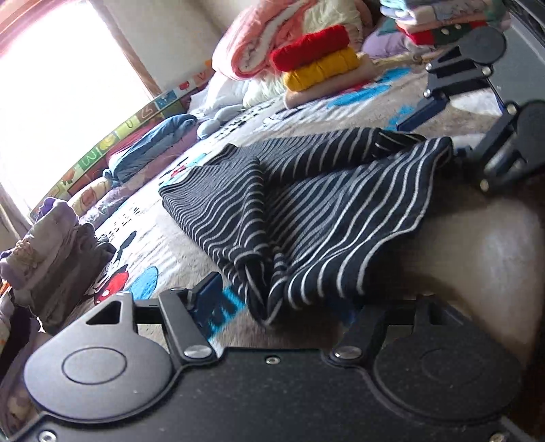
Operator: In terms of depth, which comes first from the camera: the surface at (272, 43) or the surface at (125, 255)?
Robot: the surface at (125, 255)
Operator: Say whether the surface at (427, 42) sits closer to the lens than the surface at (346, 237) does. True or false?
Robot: false
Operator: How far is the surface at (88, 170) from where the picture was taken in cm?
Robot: roughly 133.8 centimeters
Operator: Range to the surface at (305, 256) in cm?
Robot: roughly 14.8 centimeters
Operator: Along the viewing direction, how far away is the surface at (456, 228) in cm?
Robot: roughly 12.2 centimeters
